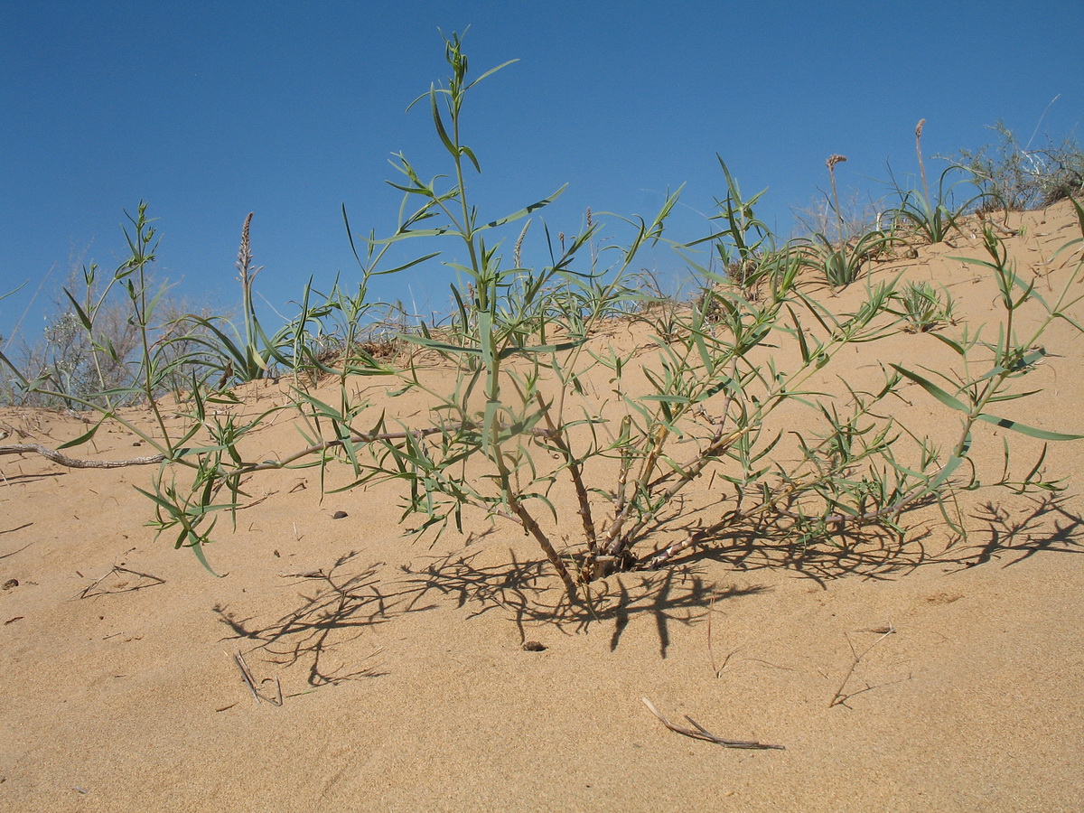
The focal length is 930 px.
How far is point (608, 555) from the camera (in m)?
0.858
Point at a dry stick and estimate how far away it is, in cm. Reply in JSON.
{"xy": [708, 733], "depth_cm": 62.9}
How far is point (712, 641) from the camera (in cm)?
74.6
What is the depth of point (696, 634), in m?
0.759
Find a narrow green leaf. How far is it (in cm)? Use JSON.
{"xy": [932, 389], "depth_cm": 67.0}
